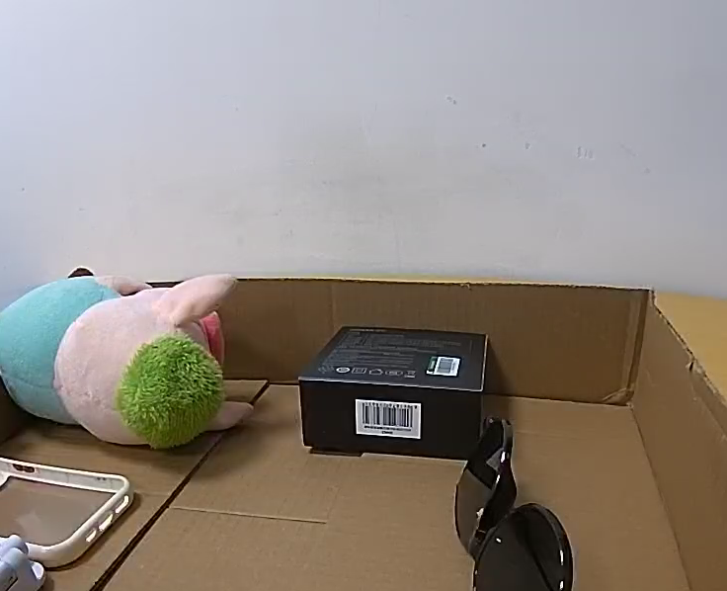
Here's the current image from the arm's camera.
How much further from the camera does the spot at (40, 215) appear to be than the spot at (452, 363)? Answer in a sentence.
Relative to the spot at (452, 363), the spot at (40, 215) is further back by 63.2 cm.

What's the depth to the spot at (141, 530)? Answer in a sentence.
From the viewpoint of this photo, the spot at (141, 530) is 26.6 cm away.

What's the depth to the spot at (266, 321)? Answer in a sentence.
In camera coordinates, the spot at (266, 321) has a depth of 43.4 cm.

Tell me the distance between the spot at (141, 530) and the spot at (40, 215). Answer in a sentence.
Between the spot at (141, 530) and the spot at (40, 215), the distance is 89.1 cm.

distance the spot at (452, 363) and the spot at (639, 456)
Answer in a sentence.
The direct distance between the spot at (452, 363) and the spot at (639, 456) works out to 12.5 cm.

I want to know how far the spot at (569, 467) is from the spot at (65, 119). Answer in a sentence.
The actual distance between the spot at (569, 467) and the spot at (65, 119) is close to 96.5 cm.

